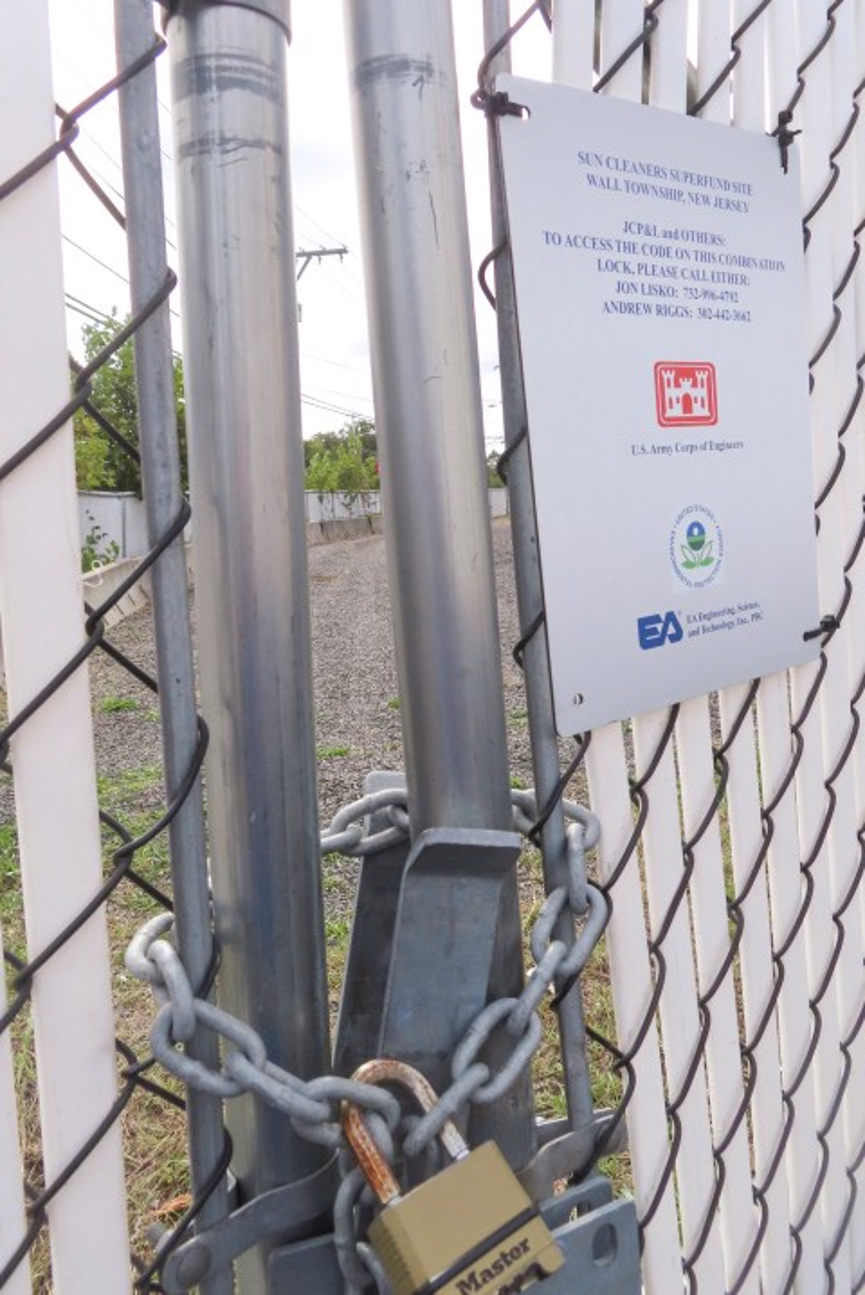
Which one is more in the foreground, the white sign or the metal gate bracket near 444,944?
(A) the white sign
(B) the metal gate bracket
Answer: B
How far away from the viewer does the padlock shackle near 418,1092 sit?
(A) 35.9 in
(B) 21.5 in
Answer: B
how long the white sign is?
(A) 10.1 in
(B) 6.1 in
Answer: A
